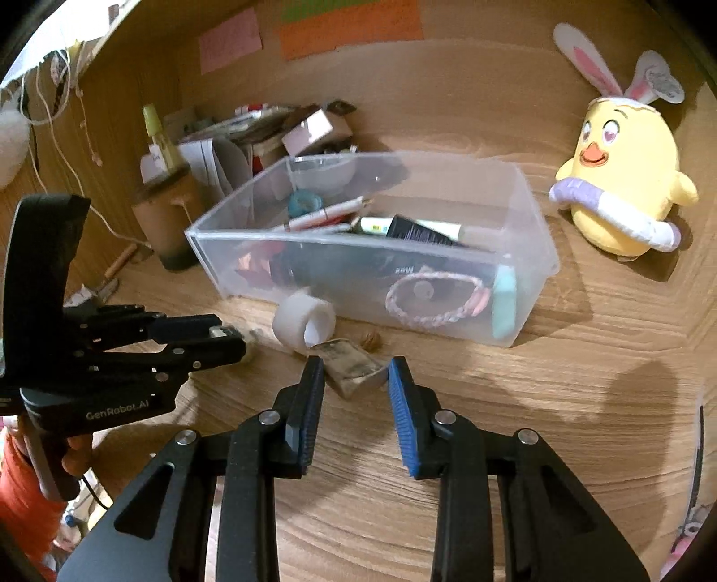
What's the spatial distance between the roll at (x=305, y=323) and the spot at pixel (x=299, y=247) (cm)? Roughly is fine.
about 5cm
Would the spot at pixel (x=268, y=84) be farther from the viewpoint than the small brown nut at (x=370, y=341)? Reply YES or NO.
YES
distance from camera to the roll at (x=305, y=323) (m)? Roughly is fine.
about 0.17m
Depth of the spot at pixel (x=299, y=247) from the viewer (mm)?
about 164mm
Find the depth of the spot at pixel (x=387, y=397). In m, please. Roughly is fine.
about 0.16m
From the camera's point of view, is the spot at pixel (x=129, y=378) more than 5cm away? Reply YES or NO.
YES
